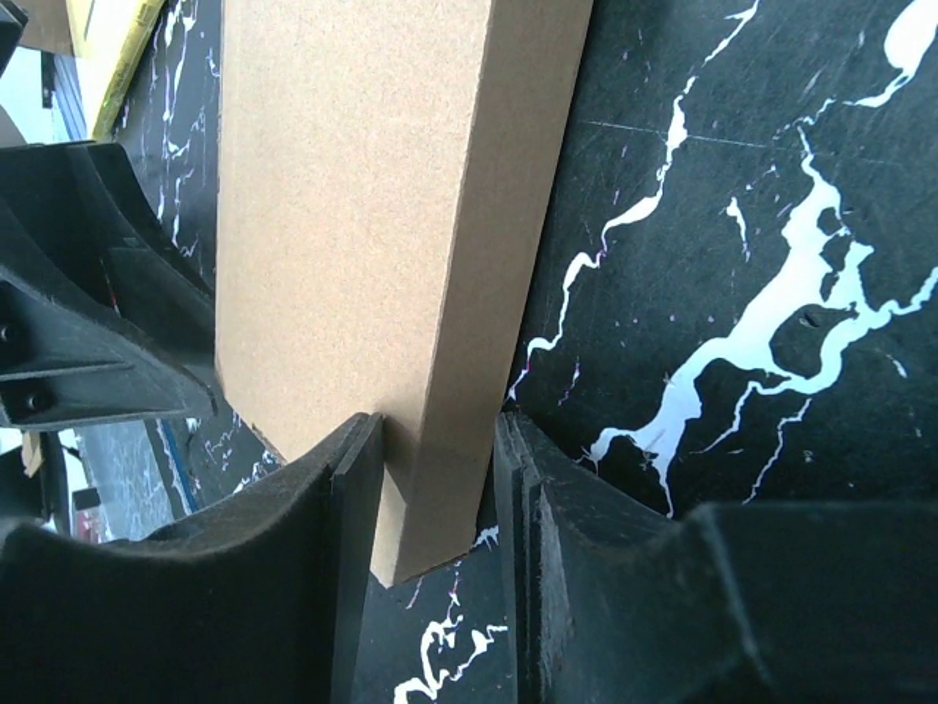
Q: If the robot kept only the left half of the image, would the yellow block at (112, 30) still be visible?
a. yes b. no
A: a.
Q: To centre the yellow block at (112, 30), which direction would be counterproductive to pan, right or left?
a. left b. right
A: b.
